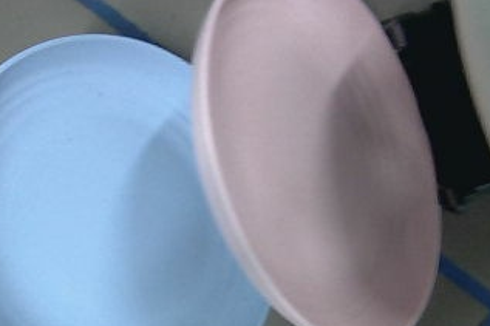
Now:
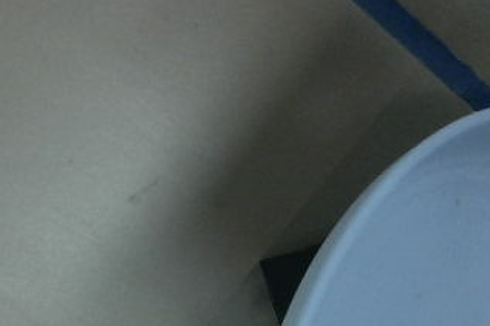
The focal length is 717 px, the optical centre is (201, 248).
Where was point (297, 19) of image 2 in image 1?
[32, 0]
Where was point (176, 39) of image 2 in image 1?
out of view
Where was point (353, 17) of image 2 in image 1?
out of view
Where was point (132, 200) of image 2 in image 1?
out of view
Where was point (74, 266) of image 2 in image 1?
out of view
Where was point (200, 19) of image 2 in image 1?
out of view
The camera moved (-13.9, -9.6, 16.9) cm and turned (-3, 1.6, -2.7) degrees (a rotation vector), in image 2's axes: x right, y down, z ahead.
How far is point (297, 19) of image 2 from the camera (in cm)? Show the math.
Match in image 1: (32, 0)
Lens distortion: small
With the camera's turn undone = (32, 0) rotated by (3, -1.6, 2.7) degrees = (20, -53)
Shift in x = 20 − 297 = -277 px
Pixels from centre = 20 − 201 = -181 px
Depth = (focal length × move right − pixels from centre × move ahead) / shift = (717 × (-13.9) − (-181) × 16.9) / (-277) = (-9966.3 − (-3058.9)) / (-277) = -6907.4 / (-277) = 24.9 cm
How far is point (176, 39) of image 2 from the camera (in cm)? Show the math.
Match in image 1: out of view, so can't triangulate
Depth ≈ 25.1 cm
